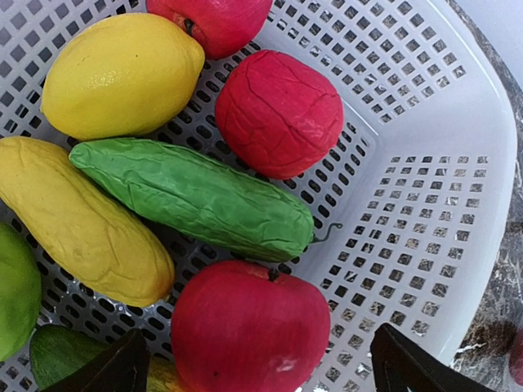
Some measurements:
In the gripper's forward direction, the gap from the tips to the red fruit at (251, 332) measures 0.2 inches.
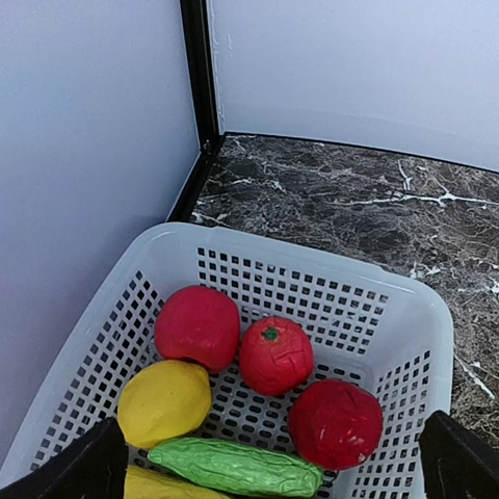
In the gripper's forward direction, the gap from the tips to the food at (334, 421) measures 3.7 inches.
